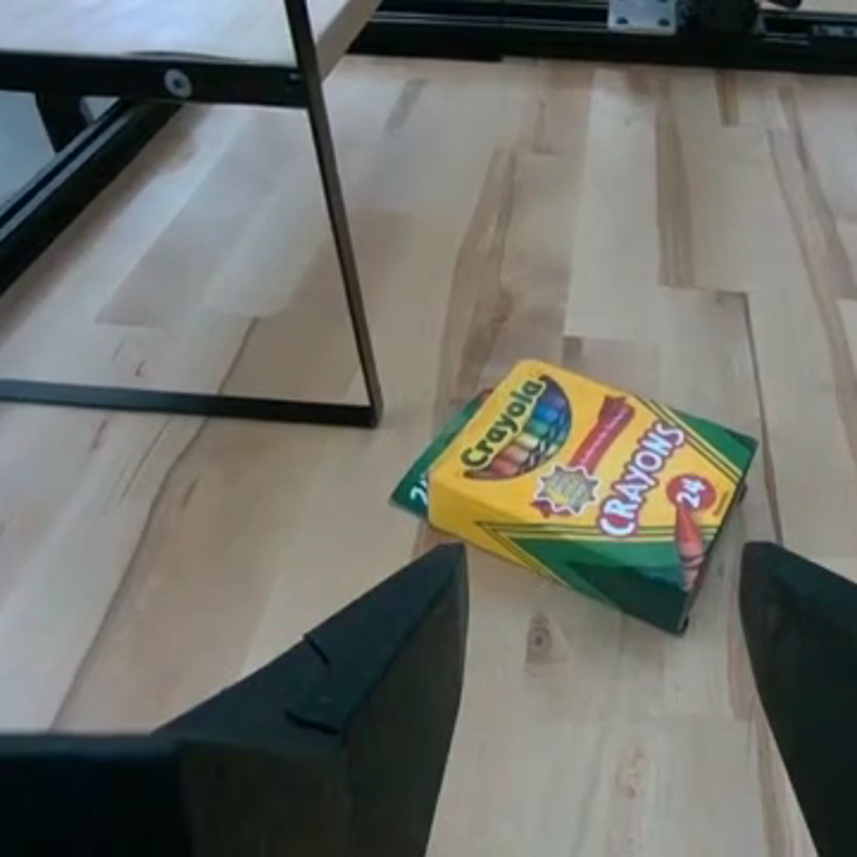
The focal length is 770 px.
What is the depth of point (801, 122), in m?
0.509
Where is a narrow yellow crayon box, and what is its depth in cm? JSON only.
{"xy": [586, 479], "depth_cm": 26.4}
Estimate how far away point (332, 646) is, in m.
0.072
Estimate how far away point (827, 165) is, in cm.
47.2
